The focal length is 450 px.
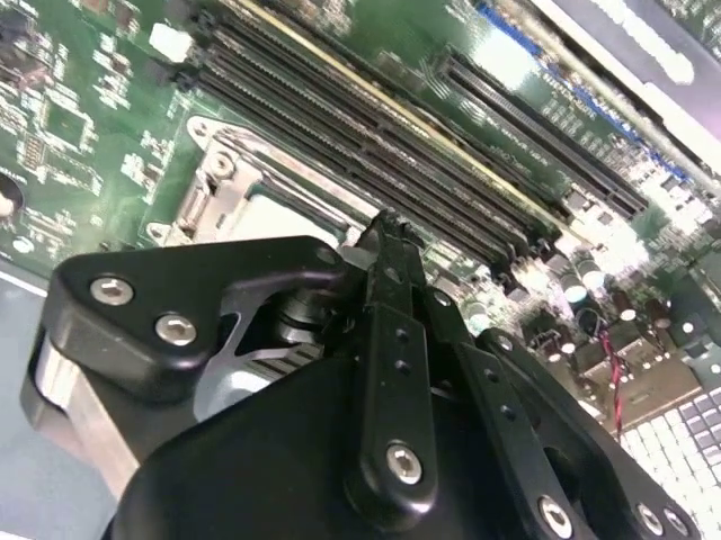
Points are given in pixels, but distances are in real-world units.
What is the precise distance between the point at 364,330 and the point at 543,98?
0.343 feet

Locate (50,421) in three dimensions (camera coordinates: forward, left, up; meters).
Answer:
(0.077, 0.054, -0.027)

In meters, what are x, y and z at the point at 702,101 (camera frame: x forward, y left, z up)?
(0.078, -0.061, 0.029)

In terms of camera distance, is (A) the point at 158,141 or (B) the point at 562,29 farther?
(A) the point at 158,141

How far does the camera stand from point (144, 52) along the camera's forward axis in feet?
0.490

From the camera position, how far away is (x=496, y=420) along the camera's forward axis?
78 mm

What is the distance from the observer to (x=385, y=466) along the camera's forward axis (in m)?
0.061

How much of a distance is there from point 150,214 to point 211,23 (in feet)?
0.290

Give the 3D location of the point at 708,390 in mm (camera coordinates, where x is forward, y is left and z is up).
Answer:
(170, -134, -47)

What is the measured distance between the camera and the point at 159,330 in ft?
0.225

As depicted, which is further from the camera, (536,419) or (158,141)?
(158,141)

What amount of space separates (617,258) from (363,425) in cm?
15.7

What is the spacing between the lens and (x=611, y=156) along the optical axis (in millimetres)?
155

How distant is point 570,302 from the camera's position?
7.72 inches

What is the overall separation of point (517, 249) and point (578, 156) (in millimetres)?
42

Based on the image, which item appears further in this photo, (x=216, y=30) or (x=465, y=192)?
(x=465, y=192)

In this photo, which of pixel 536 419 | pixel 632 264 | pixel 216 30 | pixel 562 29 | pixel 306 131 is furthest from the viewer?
pixel 632 264

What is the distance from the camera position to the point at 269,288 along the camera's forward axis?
0.311 ft

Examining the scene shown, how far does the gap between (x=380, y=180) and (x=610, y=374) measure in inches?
5.37

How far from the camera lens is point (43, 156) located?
0.583 ft

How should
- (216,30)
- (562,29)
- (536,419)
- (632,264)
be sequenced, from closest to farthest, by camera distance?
(562,29) → (536,419) → (216,30) → (632,264)

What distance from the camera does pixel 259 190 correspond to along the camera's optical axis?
170 millimetres

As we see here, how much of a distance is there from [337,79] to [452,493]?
4.95 inches
